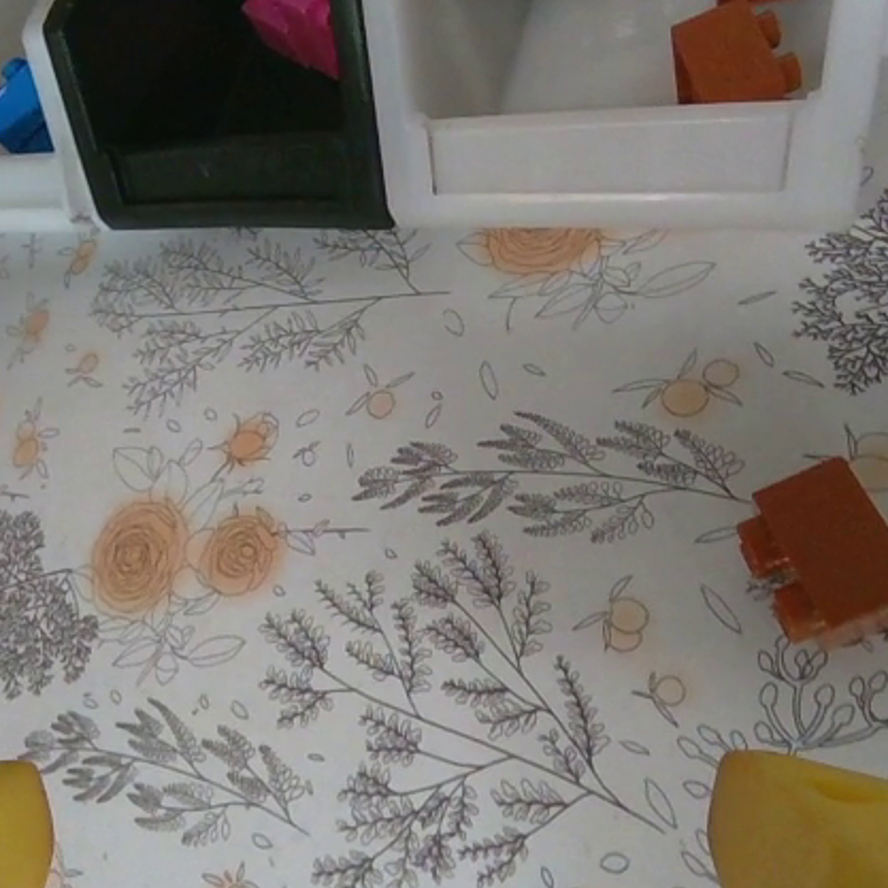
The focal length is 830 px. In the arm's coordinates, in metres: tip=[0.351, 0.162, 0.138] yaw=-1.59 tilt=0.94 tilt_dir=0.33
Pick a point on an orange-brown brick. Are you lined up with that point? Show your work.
Orange-brown brick: pixel (829, 548)
Where the gripper would land if lowered straight down: (599, 826)
Error right in the picture ≈ 0.058 m
Error up in the picture ≈ 0.049 m
Picture right, in the arm's axes = (cos(yaw), sin(yaw)) = (cos(-1.59), sin(-1.59)) = (-0.019, -1.000)
Picture up, in the arm's axes = (-sin(yaw), cos(yaw)) = (1.000, -0.019)
Move = error right × picture right + error up × picture up = 0.058 × (-0.019, -1.000) + 0.049 × (1.000, -0.019) = (0.048, -0.059) m
New position = tip + move = (0.351, 0.162) + (0.048, -0.059) = (0.399, 0.103) m
Length of the move = √(0.048² + (-0.059)²) = 0.076 m
Lined up (within 0.02 m)? 0.076 ≥ 0.02, so no
